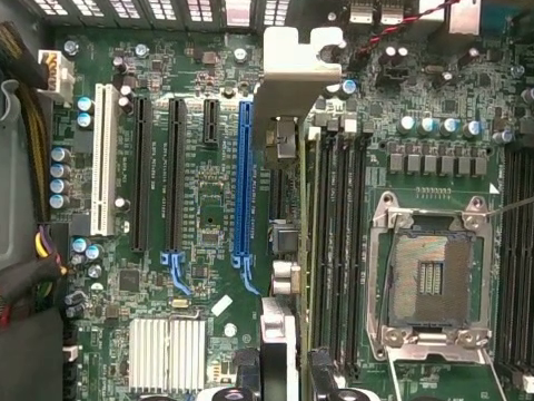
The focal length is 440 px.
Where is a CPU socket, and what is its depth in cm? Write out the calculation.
Pixel: (434, 274)
Edges: (426, 357), (432, 209)
Size in pixels = sqrt((432 - 426)^2 + (357 - 209)^2) = 148 px
Physical size: about 8.8 cm
Depth = focal length * physical size / size in pixels = 440 * 8.8 / 148 = 26.2 cm
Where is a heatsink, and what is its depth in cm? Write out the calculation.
Pixel: (167, 351)
Edges: (128, 354), (205, 354)
Size in pixels = 205 - 128 = 77 px
Physical size: about 4.6 cm
Depth = focal length * physical size / size in pixels = 440 * 4.6 / 77 = 26.3 cm
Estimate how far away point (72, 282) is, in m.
0.261
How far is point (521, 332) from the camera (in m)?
0.269
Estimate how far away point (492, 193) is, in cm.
26.9
